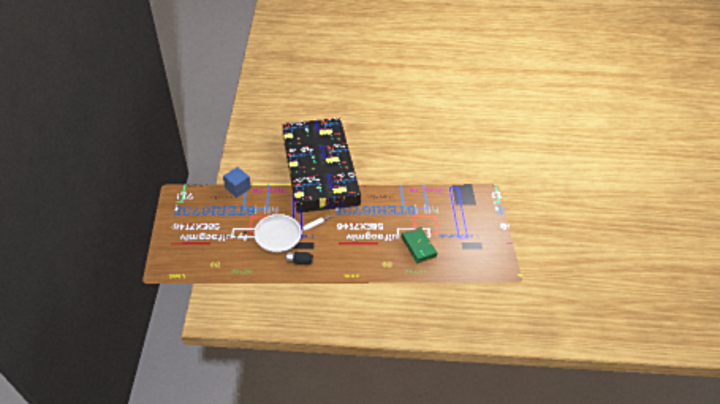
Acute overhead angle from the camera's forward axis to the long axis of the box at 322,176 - 15 deg
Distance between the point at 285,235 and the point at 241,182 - 12.7 centimetres
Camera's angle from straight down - 42 deg
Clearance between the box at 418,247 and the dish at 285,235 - 16.9 centimetres
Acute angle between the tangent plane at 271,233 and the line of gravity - 90 deg
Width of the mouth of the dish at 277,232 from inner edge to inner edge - 7.4 centimetres
